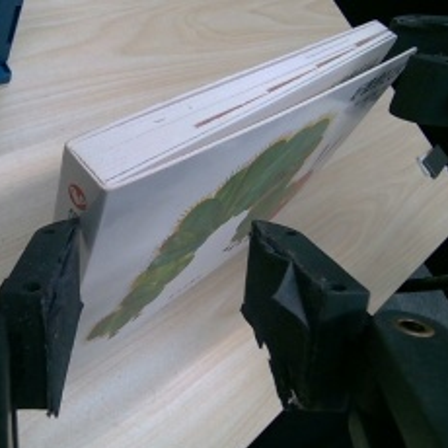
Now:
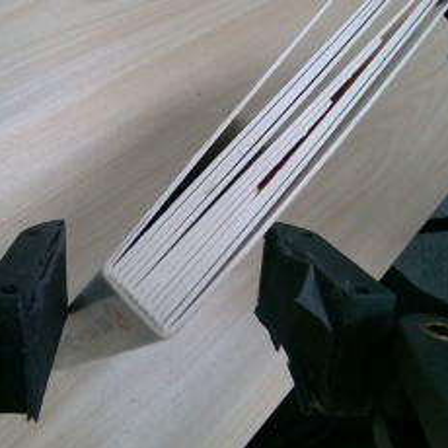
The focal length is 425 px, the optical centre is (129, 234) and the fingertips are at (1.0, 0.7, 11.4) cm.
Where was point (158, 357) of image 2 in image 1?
[143, 387]
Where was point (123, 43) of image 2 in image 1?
[147, 95]
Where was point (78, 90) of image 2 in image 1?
[103, 129]
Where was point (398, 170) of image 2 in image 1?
[370, 248]
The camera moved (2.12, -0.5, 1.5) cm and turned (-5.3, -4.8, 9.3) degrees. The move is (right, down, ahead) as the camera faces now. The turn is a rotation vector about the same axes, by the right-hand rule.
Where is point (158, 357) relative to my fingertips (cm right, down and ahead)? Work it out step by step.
Same point in image 1: (143, 387)
Lens distortion: small
With the camera's turn undone = (143, 387) rotated by (5.3, 4.8, -9.3) degrees = (199, 338)
Parallax in x = 199 - 158 = 41 px
Pixels from centre = 199 - 129 = 70 px
Depth = (focal length * move right - pixels from centre * move ahead) / parallax = (425 * 2.12 - 70 * 1.5) / 41 = (901 - 105) / 41 = 796 / 41 = 19.4 cm
Right of the camera = (x - centre x) * depth / focal length = (158 - 129) * 19.4 / 425 = 1.3 cm
Down from the camera = (y - centre y) * depth / focal length = (357 - 234) * 19.4 / 425 = 5.6 cm
Offset = (right, down, depth) - fingertips = (1.3, 5.6, 19.4) - (1.0, 0.7, 11.4) = (0.3, 4.9, 8.0) cm
Between the fingers? no
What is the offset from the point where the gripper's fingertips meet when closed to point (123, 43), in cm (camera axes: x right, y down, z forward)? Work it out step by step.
Same point in image 1: (147, 95)
Lens distortion: small
With the camera's turn undone = (147, 95) rotated by (5.3, 4.8, -9.3) degrees = (157, 45)
Parallax in x = 157 - 123 = 34 px
Pixels from centre = 157 - 129 = 28 px
Depth = (focal length * move right - pixels from centre * move ahead) / parallax = (425 * 2.12 - 28 * 1.5) / 34 = (901 - 42) / 34 = 859 / 34 = 25.3 cm
Right of the camera = (x - centre x) * depth / focal length = (123 - 129) * 25.3 / 425 = -0.4 cm
Down from the camera = (y - centre y) * depth / focal length = (43 - 234) * 25.3 / 425 = -11.4 cm
Offset = (right, down, depth) - fingertips = (-0.4, -11.4, 25.3) - (1.0, 0.7, 11.4) = (-1.4, -12.1, 13.9) cm
Between the fingers? no
